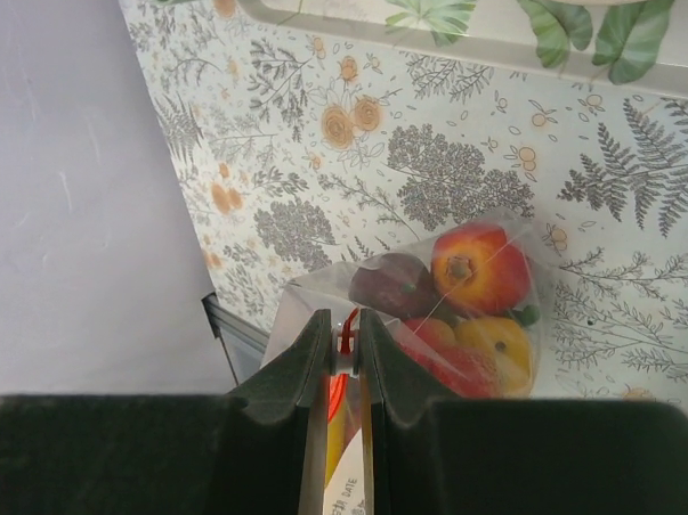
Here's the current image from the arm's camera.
Ranking the surface at (565,66) and the surface at (280,56) by distance from the camera, which comes out farther?
Answer:
The surface at (280,56)
Any idea how far the surface at (565,66) is from the surface at (280,56)? No need to be exact. Say it as you would aloud.
Answer:
Two hundred sixty-six millimetres
Looking at this photo, what's the depth of the surface at (620,364)? No need to be exact. Say it as you would aloud.
Answer:
Three hundred fourteen millimetres
How far away from the viewer does the surface at (599,413) sit? No need to be exact. Say it as you would aloud.
Answer:
Thirty-three millimetres
What's the camera's distance to the surface at (399,6)? No need to be exact. Say it as you would aloud.
Answer:
Three hundred eight millimetres
The surface at (124,46) is how far from the surface at (180,211)? No need to be exact. Say it as you would aloud.
Answer:
Two hundred fifty-seven millimetres
How far off is the surface at (124,46) from whoever took this picture? No need to be exact. Say it as you would aloud.
Answer:
Six hundred forty-one millimetres
